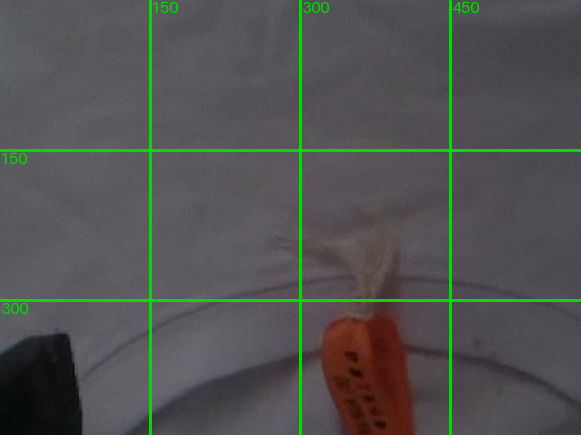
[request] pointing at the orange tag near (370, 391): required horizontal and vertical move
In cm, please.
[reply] 0.3 right, 3.3 down
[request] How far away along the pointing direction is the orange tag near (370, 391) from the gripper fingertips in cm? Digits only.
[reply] 4.3
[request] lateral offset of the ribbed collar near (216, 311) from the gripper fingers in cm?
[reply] 3.4 left
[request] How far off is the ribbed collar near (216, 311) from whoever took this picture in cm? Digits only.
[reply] 18.4
